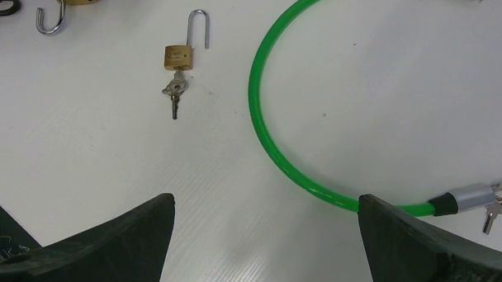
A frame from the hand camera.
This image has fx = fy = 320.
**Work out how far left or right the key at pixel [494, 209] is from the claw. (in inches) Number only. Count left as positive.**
-8.9

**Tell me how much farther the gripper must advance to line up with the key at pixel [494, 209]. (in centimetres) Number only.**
8.7

